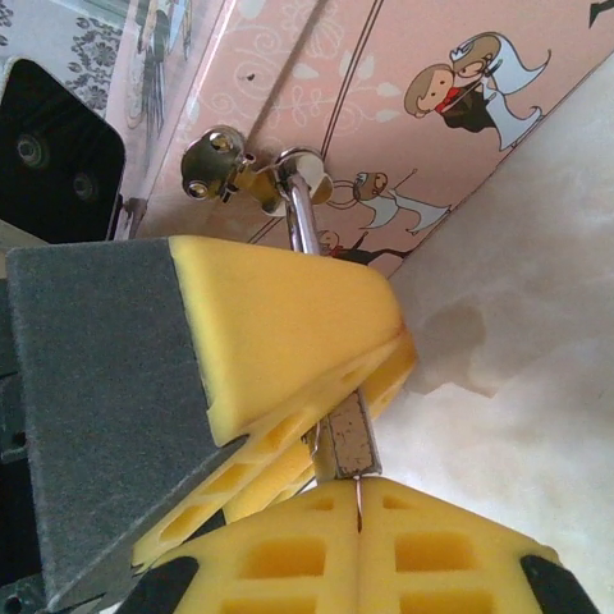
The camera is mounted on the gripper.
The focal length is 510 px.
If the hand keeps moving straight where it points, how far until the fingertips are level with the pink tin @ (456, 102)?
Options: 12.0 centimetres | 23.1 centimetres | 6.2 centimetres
6.2 centimetres
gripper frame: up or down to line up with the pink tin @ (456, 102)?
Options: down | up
up
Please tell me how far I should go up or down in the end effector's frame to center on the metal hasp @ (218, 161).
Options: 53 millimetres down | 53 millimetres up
53 millimetres up
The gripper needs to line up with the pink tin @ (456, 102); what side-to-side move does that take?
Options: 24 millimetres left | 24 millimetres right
24 millimetres right
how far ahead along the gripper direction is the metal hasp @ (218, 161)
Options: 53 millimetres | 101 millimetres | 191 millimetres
53 millimetres
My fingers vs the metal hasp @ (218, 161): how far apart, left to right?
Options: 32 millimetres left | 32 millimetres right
32 millimetres left
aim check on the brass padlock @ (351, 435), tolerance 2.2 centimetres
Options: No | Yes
Yes
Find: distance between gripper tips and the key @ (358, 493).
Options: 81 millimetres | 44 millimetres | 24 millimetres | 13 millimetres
13 millimetres
